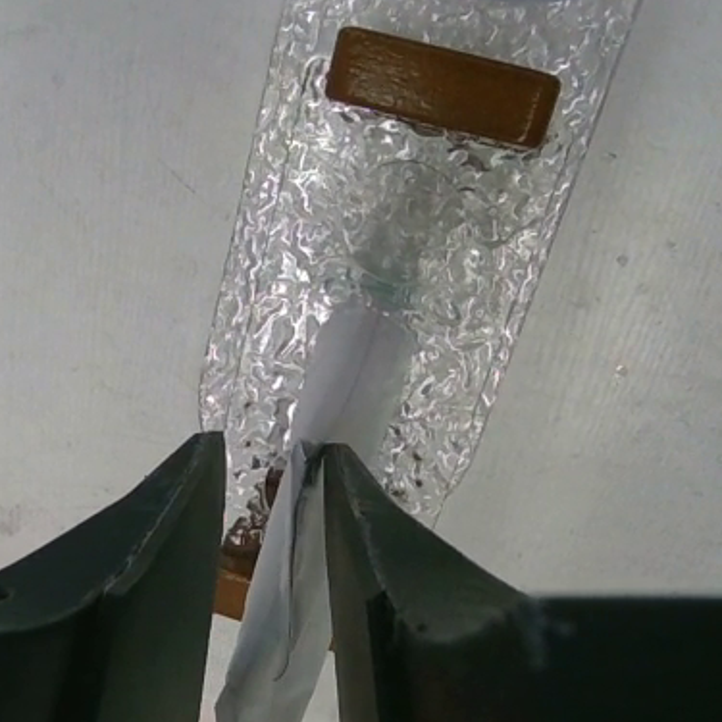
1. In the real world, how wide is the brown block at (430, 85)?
0.8in
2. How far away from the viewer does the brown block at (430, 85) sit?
7.7in
